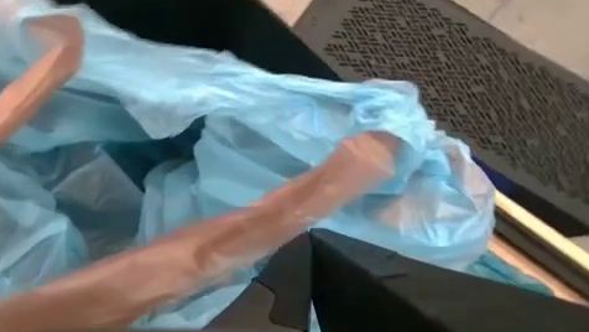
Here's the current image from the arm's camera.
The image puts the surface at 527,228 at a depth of 40.7 cm.
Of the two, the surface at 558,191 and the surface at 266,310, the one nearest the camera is the surface at 266,310.
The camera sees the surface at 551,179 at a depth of 65.5 cm.
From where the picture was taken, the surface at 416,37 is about 71.1 cm away.
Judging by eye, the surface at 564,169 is 66.1 cm from the camera.
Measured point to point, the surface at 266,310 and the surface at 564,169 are 74.0 cm apart.
